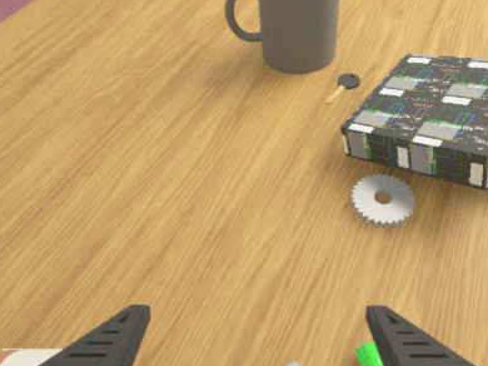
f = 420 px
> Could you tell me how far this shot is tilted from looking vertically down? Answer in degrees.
40
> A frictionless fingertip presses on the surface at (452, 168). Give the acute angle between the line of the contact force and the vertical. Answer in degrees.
90
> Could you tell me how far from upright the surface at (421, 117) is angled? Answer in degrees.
75
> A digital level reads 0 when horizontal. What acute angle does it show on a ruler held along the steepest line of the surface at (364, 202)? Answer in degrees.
1
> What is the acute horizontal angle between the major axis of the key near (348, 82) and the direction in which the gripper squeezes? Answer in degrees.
43
